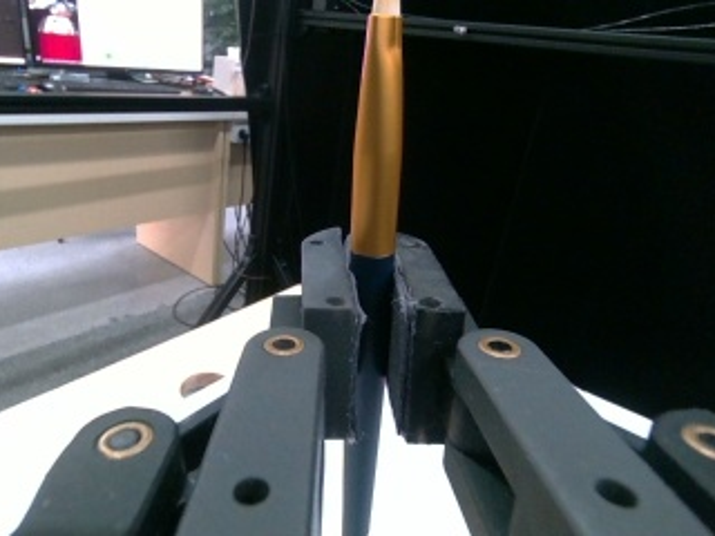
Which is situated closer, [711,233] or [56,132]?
[711,233]

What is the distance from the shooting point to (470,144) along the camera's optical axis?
1126 millimetres

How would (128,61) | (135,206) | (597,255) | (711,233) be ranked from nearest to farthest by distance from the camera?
(711,233), (597,255), (135,206), (128,61)

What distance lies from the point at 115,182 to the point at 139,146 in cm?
14.2

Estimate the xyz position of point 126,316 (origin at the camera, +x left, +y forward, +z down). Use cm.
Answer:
(82.8, 166.4, 17.2)

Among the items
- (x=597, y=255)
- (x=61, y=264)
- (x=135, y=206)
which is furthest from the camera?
(x=61, y=264)

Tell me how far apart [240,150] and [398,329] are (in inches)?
73.26

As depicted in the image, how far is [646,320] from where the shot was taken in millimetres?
987

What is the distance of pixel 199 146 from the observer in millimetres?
1720

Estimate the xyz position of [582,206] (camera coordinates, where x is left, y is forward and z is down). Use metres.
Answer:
(-0.445, 1.011, -0.123)

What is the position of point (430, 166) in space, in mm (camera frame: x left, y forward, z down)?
(-173, 1200, -247)

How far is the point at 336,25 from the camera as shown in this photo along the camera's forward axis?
3.930 ft

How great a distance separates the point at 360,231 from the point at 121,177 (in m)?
1.640

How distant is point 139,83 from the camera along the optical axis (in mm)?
1754

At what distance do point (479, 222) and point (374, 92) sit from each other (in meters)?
1.106

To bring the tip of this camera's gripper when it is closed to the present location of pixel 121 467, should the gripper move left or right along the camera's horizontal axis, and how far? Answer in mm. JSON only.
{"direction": "left", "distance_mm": 26}

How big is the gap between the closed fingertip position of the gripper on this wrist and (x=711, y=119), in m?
0.990

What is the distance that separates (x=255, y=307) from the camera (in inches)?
22.91

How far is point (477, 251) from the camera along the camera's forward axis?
3.844 ft

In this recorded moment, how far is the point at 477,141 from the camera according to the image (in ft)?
3.663

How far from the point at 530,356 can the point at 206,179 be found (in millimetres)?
1866

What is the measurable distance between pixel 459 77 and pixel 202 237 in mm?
1228

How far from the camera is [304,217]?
1485 mm

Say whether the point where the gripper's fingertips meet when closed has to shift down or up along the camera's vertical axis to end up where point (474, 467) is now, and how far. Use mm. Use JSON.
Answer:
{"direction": "down", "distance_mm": 30}

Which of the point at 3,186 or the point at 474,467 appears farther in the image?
the point at 3,186

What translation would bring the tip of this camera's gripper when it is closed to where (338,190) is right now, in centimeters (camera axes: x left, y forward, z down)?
(5.7, 128.2, -22.3)

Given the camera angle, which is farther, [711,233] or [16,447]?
[711,233]
